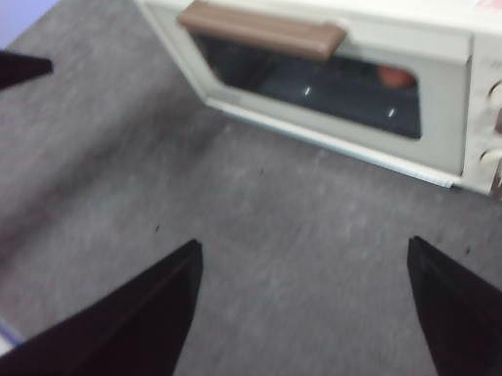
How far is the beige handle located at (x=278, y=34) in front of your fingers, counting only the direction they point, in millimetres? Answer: 201 millimetres
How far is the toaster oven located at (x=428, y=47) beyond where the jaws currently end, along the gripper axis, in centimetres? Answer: 17.0 centimetres
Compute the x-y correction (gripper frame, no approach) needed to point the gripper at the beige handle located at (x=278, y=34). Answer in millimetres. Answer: 18 millimetres left and 35 millimetres up
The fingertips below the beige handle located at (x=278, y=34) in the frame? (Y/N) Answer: Y
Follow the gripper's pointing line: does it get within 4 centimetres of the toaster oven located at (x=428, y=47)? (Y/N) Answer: N
